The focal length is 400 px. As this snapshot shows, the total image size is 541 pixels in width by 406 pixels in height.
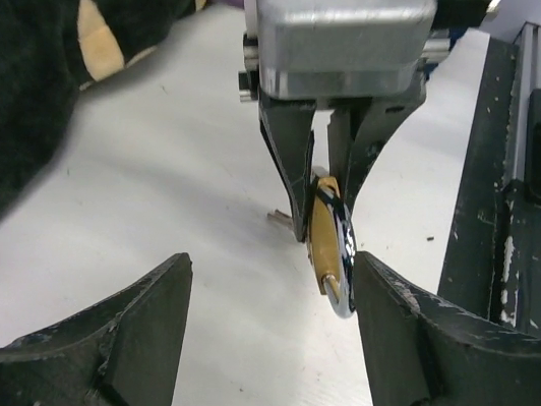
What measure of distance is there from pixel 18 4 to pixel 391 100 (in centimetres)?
28.5

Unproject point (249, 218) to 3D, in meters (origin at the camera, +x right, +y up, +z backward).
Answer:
(-0.016, -0.012, -0.317)

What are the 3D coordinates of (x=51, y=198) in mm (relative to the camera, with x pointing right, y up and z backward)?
(-172, 3, -312)

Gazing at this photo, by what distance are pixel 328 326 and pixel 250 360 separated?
5.7cm

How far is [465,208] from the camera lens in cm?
36.7

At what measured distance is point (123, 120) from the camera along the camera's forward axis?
37.9 cm

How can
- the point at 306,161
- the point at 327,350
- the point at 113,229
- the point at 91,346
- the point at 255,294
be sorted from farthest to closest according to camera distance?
the point at 113,229
the point at 255,294
the point at 327,350
the point at 306,161
the point at 91,346

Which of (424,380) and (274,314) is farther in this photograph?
(274,314)

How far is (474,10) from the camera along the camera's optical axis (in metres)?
0.095

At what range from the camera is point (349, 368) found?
246 mm

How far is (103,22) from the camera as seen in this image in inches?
13.65

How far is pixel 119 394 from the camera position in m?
0.080

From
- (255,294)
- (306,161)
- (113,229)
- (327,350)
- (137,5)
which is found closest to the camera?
(306,161)

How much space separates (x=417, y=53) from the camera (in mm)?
97

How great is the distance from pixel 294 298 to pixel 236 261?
1.98 inches

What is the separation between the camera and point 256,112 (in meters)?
0.404

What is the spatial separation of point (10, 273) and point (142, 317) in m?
0.229

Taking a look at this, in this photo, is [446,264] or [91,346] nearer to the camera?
[91,346]

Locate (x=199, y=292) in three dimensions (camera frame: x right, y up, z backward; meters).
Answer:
(-0.048, -0.061, -0.271)

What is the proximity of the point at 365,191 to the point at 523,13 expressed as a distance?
490 millimetres

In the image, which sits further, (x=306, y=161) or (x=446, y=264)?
(x=446, y=264)

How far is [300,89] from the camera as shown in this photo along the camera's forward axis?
0.103 meters

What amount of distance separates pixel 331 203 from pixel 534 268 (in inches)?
8.77
